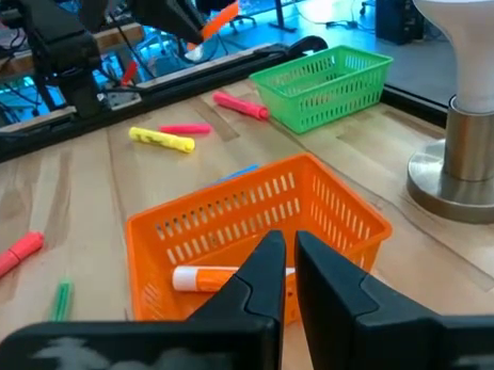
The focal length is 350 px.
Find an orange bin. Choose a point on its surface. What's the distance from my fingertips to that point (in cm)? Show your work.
Where the fingertips would meet: at (295, 248), depth ≈ 10.9 cm
Orange bin: at (203, 229), depth ≈ 27.7 cm
Forward = object depth - fingertip depth = 27.7 - 10.9 = 16.8 cm
Right of the fingertips ≈ -5.7 cm
Down from the fingertips ≈ 1.4 cm
Total distance = √(forward² + right² + down²) = √(16.8² + (-5.7)² + 1.4²) = 17.8 cm
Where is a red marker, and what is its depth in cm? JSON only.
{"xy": [257, 111], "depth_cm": 47.6}
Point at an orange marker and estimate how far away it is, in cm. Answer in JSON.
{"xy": [195, 278], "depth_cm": 25.1}
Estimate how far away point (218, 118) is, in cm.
50.9
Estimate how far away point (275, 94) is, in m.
0.41
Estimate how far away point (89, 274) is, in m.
0.30
